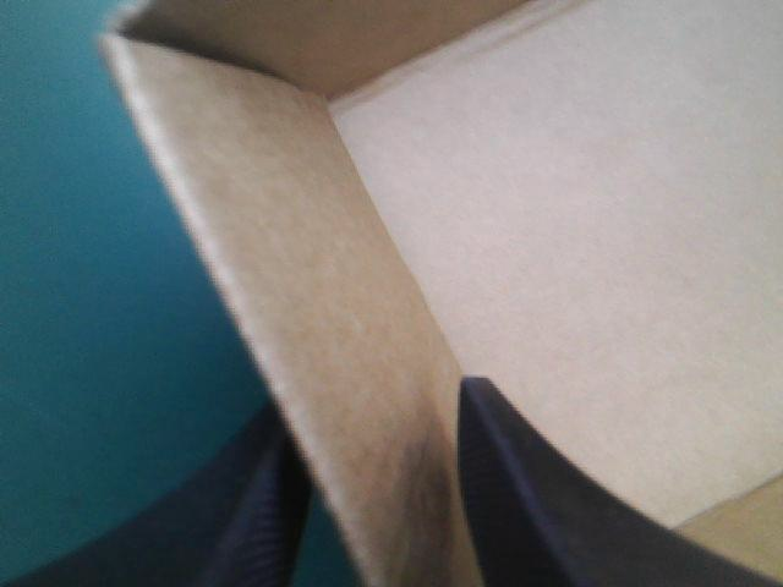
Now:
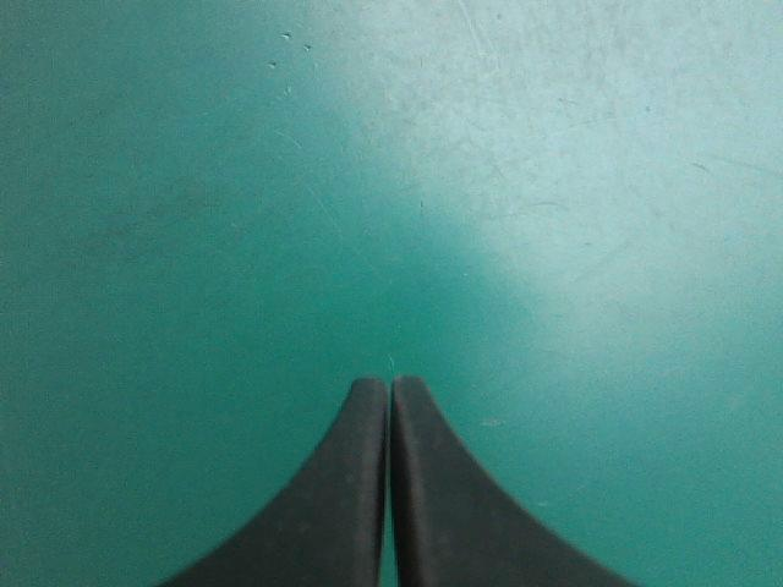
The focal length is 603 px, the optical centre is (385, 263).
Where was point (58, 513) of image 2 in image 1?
out of view
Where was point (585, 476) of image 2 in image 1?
out of view
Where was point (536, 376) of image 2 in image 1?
out of view
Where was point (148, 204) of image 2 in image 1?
out of view
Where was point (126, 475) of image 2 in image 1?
out of view
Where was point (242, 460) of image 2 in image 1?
out of view
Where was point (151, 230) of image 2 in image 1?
out of view
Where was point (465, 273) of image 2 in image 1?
out of view
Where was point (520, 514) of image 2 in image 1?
on the gripper
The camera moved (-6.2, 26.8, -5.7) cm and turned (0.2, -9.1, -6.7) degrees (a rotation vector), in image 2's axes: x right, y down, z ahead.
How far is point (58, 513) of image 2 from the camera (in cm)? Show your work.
In image 1: out of view, so can't triangulate
Estimated depth ≈ 27.1 cm
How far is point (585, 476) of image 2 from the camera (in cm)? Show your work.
In image 1: out of view, so can't triangulate
Estimated depth ≈ 25.0 cm
